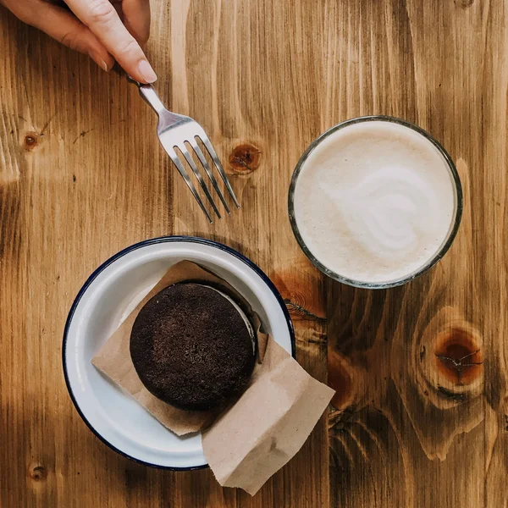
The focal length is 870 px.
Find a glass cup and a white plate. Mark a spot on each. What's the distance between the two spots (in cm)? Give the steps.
Glass cup: pixel (442, 246), depth: about 48.9 cm
White plate: pixel (112, 312), depth: about 53.6 cm
Difference in the image plane: about 19.7 cm
Depth difference = 53.6 - 48.9 = 4.7 cm
Straight-line distance = sqrt(difference in the image plane^2 + depth difference^2) = sqrt(19.7^2 + 4.7^2) = 20.3 cm
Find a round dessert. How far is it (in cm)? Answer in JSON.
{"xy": [193, 347], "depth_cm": 51.5}
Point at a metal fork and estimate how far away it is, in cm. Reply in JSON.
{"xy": [178, 140], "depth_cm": 53.5}
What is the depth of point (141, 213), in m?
0.55
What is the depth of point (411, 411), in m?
0.56
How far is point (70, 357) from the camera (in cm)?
51.7
